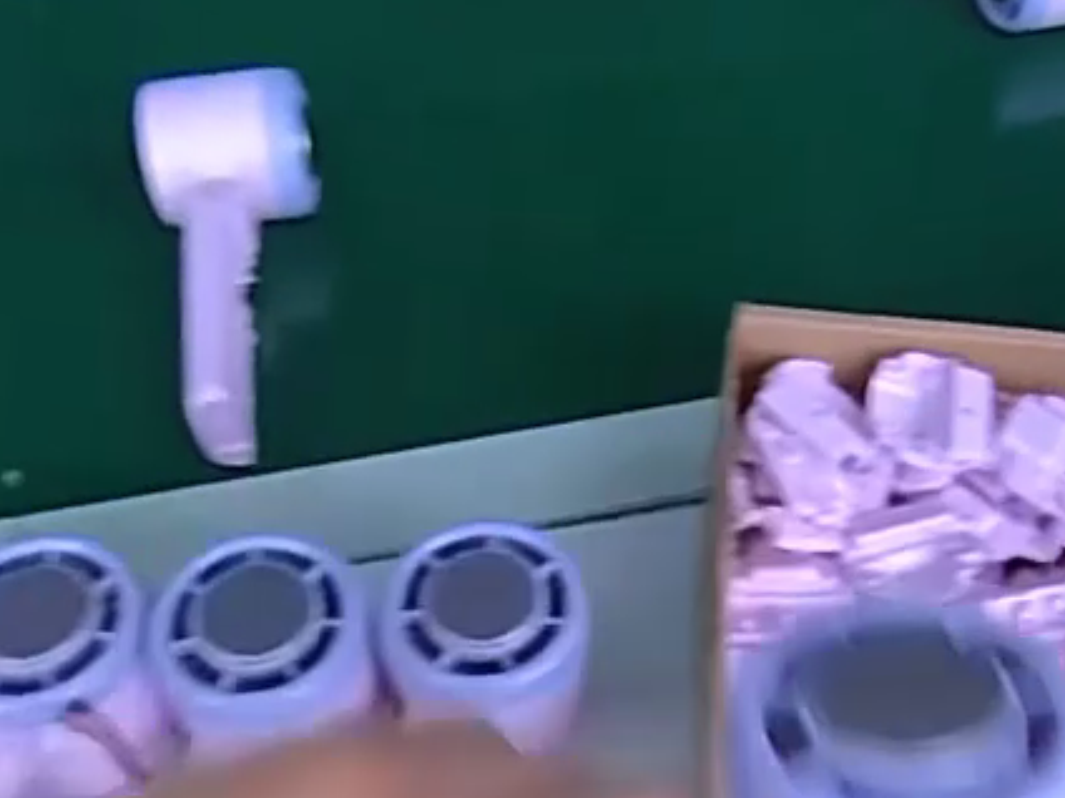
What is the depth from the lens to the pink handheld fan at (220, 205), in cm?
50.1
